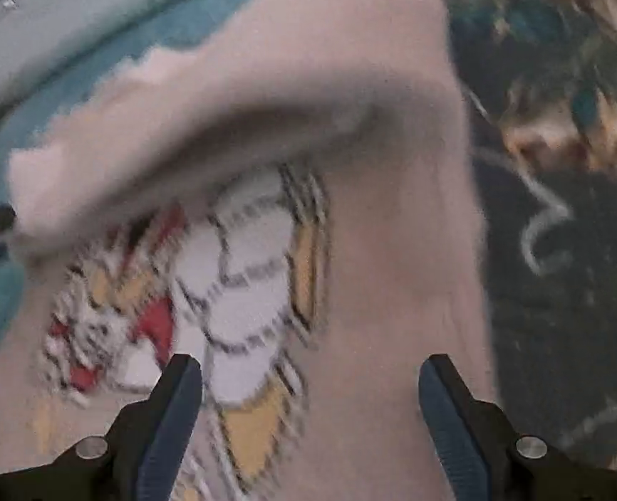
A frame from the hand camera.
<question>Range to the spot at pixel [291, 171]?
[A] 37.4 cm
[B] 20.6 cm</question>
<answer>B</answer>
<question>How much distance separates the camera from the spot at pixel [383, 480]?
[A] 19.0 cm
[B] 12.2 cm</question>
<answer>B</answer>
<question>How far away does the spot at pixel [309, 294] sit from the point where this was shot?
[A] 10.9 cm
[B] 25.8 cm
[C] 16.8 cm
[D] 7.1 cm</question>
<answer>C</answer>
